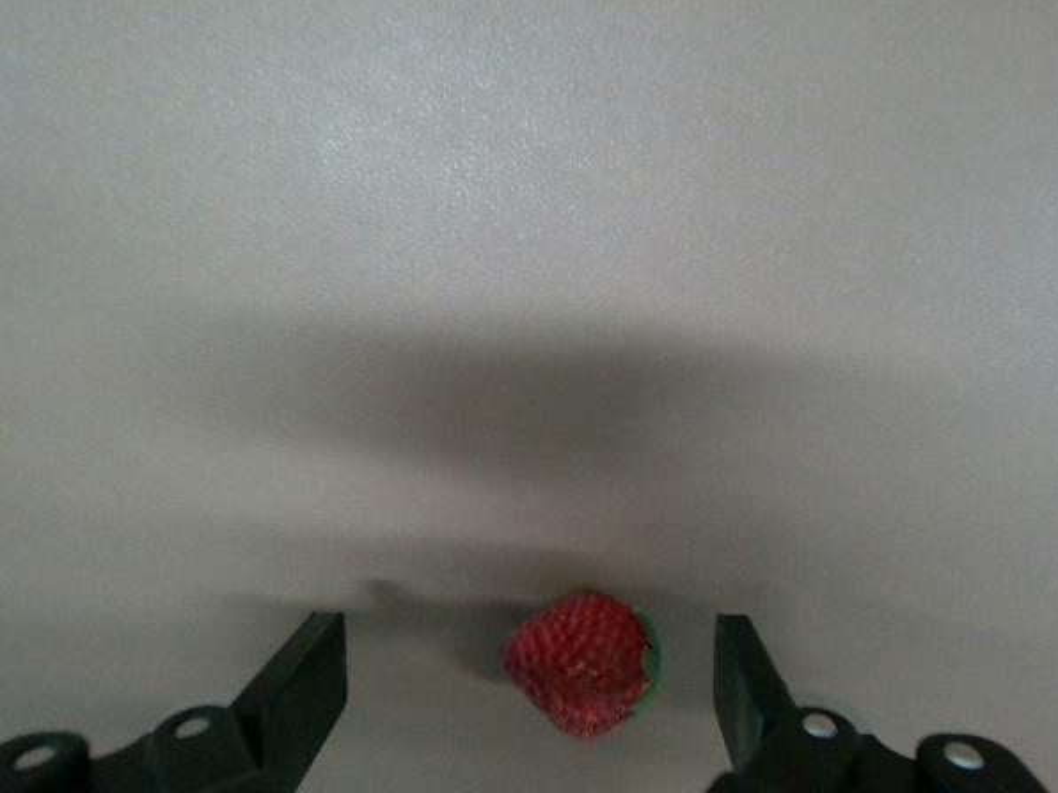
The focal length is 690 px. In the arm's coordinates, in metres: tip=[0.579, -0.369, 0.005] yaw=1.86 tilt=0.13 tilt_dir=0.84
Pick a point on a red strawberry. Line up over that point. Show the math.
Red strawberry: at (581, 659)
Where the gripper would land: (530, 634)
Gap right in the picture: about 0.011 m
Gap up in the picture: about 0.000 m
Picture right, in the arm's axes = (cos(yaw), sin(yaw)) = (cos(1.86), sin(1.86)) = (-0.285, 0.958)
Picture up, in the arm's axes = (-sin(yaw), cos(yaw)) = (-0.958, -0.285)
Move = gap right * picture right + gap up * picture up = 0.011 * (-0.285, 0.958) + 0.000 * (-0.958, -0.285) = (-0.003, 0.011) m
Target = tip + move = (0.579, -0.369) + (-0.003, 0.011) = (0.576, -0.358) m
Distance to move = sqrt((-0.003)^2 + 0.011^2) = 0.011 m
Lined up to begin with (within 0.02 m)? 0.011 < 0.02, so yes
